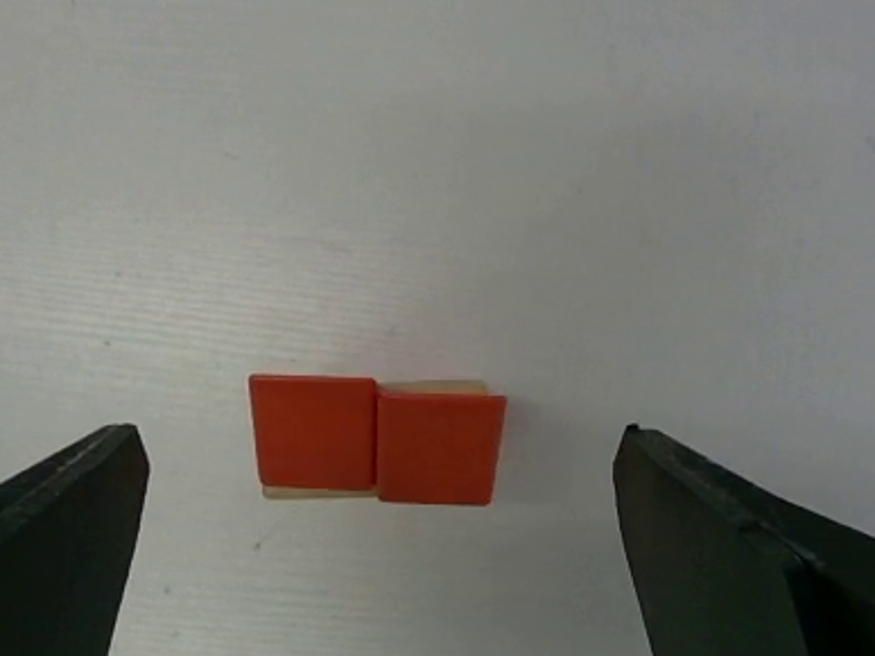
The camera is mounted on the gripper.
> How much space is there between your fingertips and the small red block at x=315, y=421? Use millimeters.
My estimate: 65 millimeters.
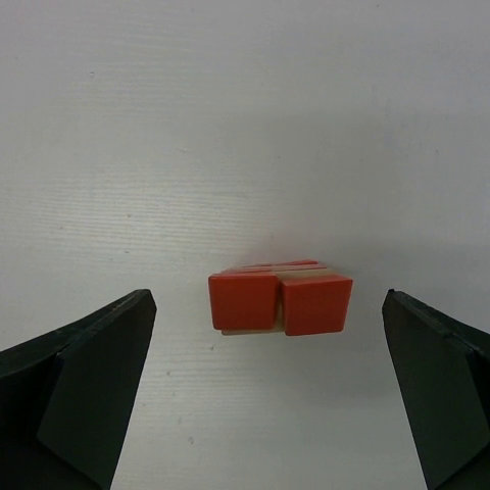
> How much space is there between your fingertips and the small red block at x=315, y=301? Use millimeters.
My estimate: 38 millimeters.
